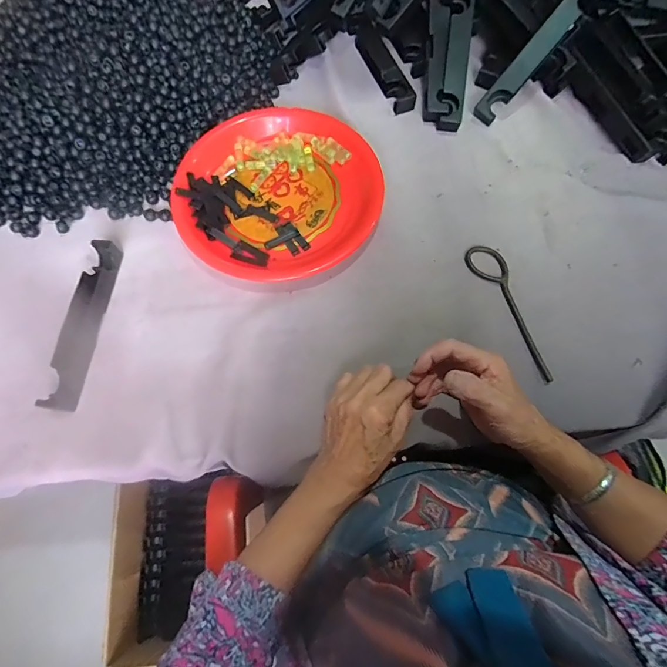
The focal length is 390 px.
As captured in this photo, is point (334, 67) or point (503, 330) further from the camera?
point (334, 67)

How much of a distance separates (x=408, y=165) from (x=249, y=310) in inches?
11.41

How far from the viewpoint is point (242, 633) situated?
1.023ft

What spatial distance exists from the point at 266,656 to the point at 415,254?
427 millimetres

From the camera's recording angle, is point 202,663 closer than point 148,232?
Yes

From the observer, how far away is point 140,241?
0.487 m

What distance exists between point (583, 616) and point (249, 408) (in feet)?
1.029

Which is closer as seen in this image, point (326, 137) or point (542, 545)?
point (542, 545)

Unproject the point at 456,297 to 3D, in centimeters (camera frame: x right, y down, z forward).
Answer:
(14.6, -4.3, 46.3)

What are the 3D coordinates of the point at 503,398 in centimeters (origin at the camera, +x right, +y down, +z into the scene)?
(14.4, 5.5, 33.1)

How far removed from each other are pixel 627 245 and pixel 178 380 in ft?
1.814

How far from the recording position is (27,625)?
0.947 metres

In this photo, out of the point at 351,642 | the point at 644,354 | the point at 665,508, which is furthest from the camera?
the point at 644,354

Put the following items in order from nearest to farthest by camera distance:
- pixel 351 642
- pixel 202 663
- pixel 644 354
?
pixel 351 642 < pixel 202 663 < pixel 644 354

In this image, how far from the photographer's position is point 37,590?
97.7 cm

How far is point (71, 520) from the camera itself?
1.045m

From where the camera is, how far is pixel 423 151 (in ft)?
1.759

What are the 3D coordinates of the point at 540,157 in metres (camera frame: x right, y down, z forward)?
(0.278, -0.237, 0.524)

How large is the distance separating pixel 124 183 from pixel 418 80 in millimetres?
444

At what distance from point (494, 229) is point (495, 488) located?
1.012 ft

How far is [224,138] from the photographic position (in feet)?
1.734

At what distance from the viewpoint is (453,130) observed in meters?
0.541

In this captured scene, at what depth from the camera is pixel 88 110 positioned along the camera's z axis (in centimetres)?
49.3
